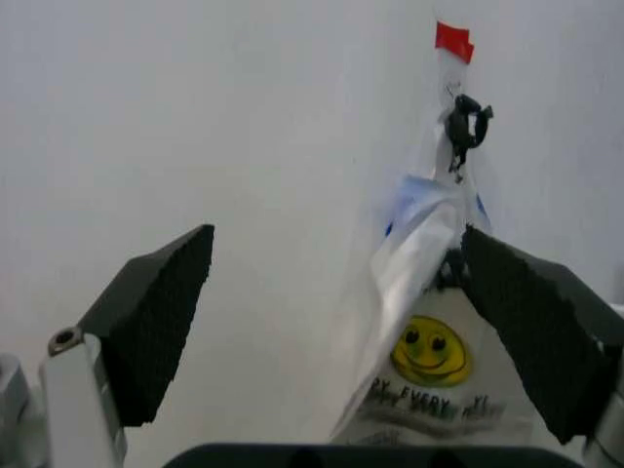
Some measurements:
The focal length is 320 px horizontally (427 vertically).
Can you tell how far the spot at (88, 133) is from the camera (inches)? Somewhere near 13.2 in.
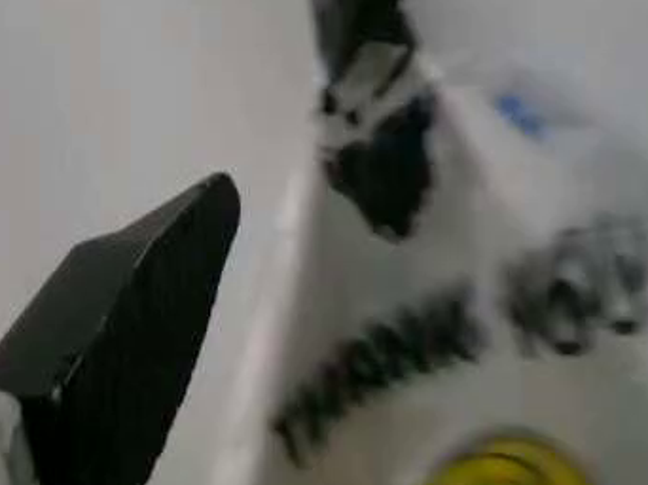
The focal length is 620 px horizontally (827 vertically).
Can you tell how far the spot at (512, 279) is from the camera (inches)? Somewhere near 12.1 in.
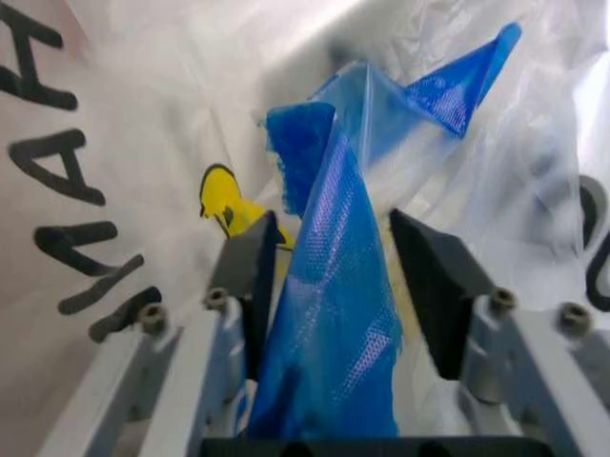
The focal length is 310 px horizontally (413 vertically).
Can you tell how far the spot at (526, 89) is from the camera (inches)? Somewhere near 6.8 in.
